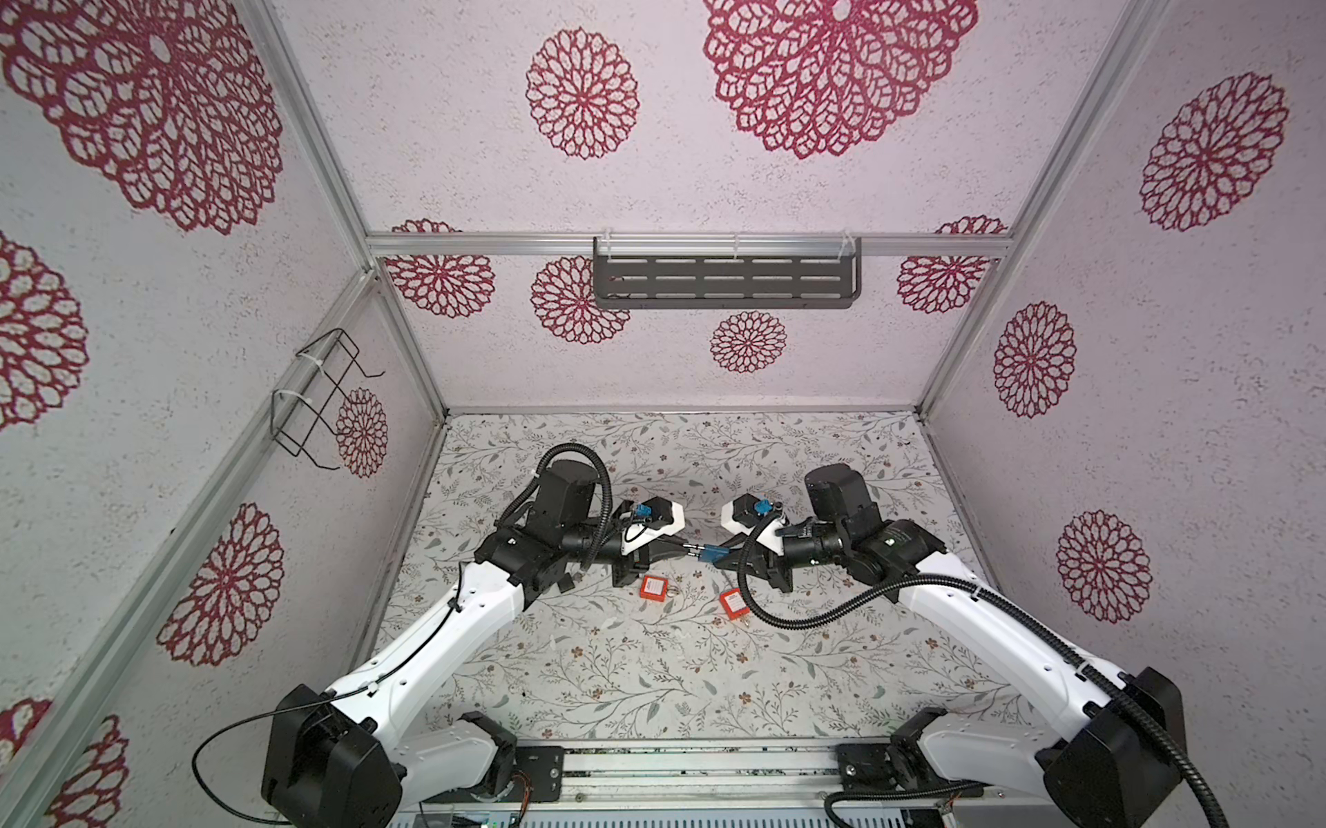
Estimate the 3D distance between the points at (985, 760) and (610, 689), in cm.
52.0
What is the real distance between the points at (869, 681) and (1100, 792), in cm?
45.1
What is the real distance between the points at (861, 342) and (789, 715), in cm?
78.7
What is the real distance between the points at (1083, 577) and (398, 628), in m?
1.154
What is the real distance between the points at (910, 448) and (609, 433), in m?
0.689
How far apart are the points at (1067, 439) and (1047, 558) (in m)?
0.215
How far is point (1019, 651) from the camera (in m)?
0.457
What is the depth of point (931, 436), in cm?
125.8
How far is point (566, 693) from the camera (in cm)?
83.4
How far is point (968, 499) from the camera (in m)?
1.139
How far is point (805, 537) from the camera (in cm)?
64.9
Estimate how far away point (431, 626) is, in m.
0.475
